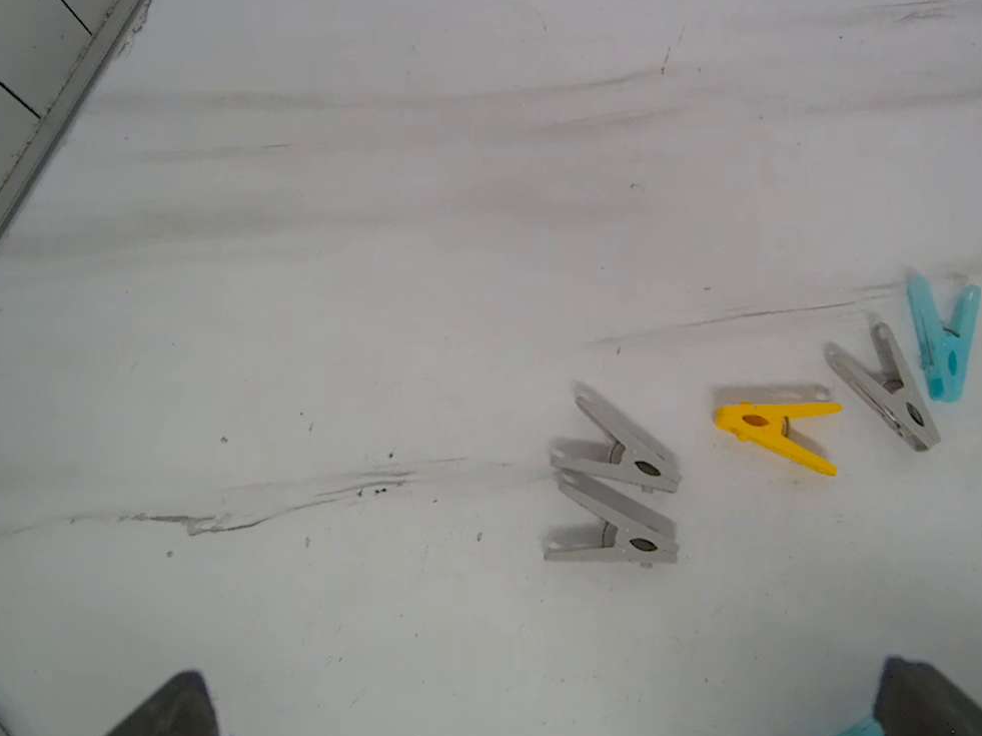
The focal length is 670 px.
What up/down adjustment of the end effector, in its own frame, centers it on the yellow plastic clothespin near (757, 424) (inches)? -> 3.6 inches down
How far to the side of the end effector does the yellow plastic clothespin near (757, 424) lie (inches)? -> 4.0 inches right
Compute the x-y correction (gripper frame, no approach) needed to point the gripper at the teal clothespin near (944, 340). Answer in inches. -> 7.6 inches right; 2.5 inches down
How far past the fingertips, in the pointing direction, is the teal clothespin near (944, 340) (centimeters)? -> 21.1 centimeters
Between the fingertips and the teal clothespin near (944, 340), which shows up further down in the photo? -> the fingertips
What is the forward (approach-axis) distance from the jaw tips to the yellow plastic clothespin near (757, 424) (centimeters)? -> 18.7 centimeters
